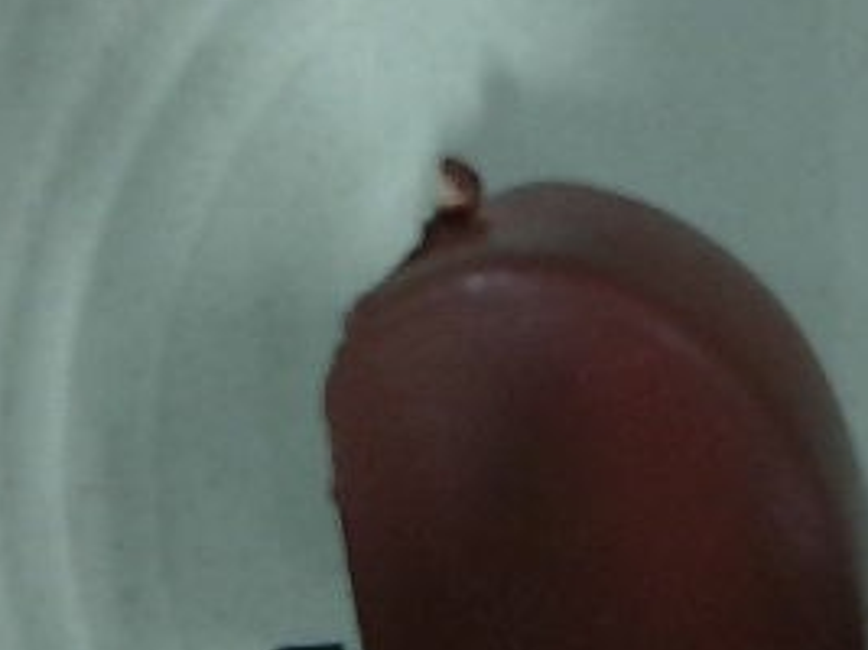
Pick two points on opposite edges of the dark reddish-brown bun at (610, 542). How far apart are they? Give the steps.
Physical span: about 4.1 cm
Opposite edges: (345, 562), (861, 525)
Span in the image = sqrt((861 - 345)^2 + (562 - 525)^2) = 517 px
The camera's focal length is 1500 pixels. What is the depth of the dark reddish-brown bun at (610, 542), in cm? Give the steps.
Distance from the camera = focal length * physical span / span in the image = 1500 * 4.1 / 517 = 11.9 cm
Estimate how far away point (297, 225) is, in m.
0.144
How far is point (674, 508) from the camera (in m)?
0.113
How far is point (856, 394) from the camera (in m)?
0.150
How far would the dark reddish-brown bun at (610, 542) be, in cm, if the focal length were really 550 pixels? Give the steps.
Distance from the camera = focal length * physical span / span in the image = 550 * 4.1 / 517 = 4.4 cm
